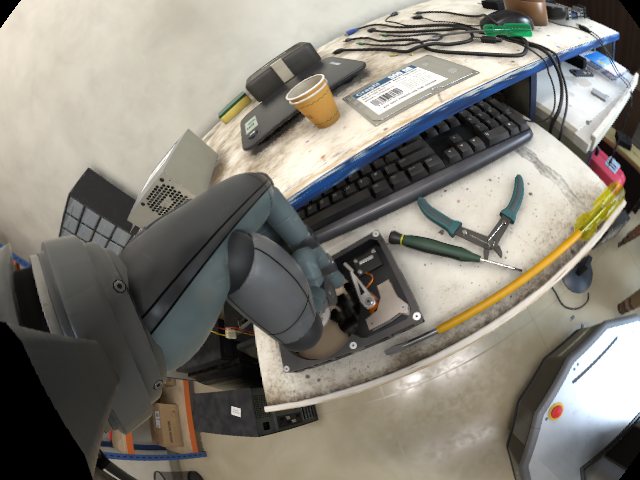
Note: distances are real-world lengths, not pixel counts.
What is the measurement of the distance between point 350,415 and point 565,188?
3.048ft

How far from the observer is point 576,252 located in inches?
4.81

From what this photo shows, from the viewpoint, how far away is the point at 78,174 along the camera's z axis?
1.715ft

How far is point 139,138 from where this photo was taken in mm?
558

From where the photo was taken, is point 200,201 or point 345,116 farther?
point 345,116

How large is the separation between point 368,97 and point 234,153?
0.805 ft

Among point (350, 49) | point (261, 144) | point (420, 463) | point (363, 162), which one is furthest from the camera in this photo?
point (420, 463)

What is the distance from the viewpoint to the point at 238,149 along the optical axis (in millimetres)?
362

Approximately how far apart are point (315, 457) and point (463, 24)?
1366 millimetres

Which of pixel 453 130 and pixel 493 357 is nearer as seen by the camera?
pixel 453 130

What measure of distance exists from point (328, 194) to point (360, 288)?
0.13 metres

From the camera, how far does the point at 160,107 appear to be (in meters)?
0.52

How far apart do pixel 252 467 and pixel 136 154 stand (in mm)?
1491

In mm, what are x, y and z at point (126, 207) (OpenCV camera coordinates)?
(-717, -120, 640)

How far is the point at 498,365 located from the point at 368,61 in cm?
90.6

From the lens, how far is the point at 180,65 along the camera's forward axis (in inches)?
17.52

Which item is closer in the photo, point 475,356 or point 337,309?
point 337,309

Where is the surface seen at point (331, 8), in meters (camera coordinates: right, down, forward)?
(0.033, -0.665, 0.425)

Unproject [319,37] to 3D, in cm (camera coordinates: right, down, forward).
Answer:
(-0.1, -59.4, 49.5)

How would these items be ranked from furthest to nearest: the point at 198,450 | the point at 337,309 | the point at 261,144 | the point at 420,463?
the point at 198,450 → the point at 420,463 → the point at 261,144 → the point at 337,309

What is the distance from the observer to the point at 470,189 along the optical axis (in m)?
0.22

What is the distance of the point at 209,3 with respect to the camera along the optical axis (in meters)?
0.33

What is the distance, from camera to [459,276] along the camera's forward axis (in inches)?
7.40
